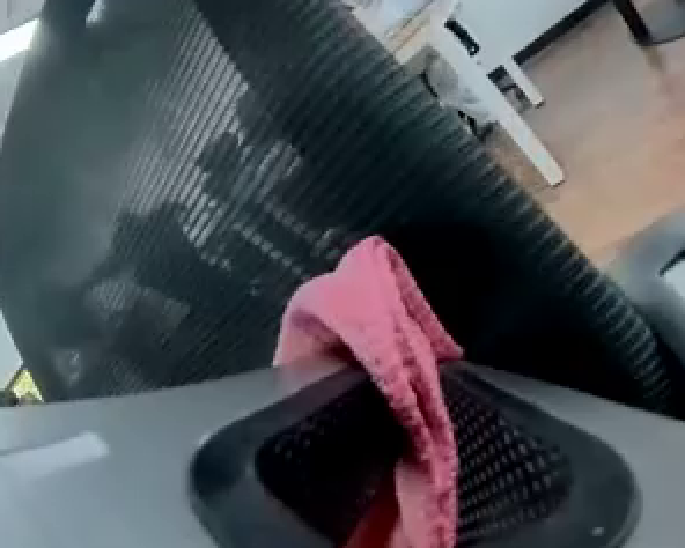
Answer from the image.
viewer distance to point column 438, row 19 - 79 centimetres
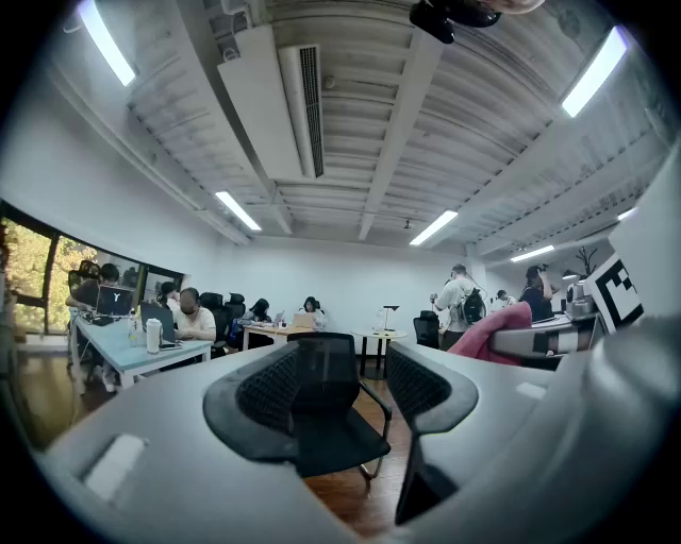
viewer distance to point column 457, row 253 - 375 centimetres
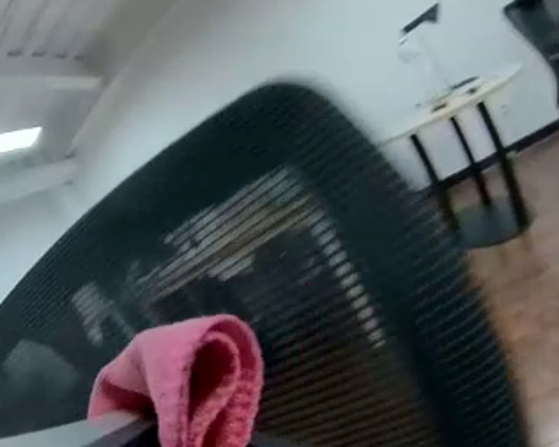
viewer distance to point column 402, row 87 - 202 centimetres
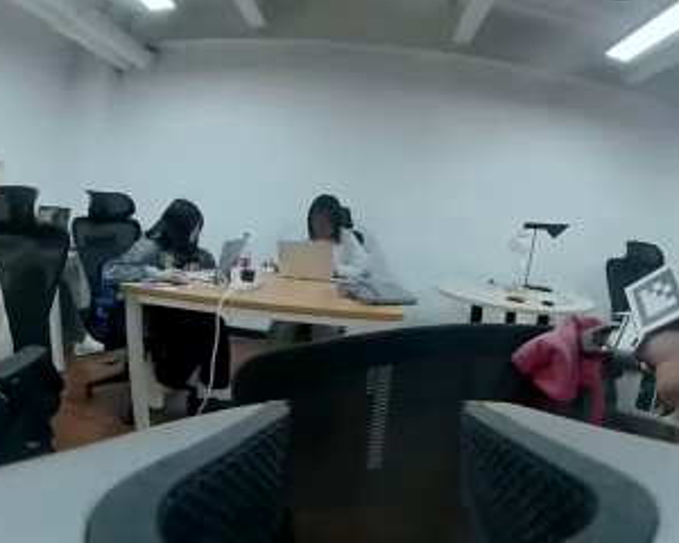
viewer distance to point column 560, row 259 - 254 centimetres
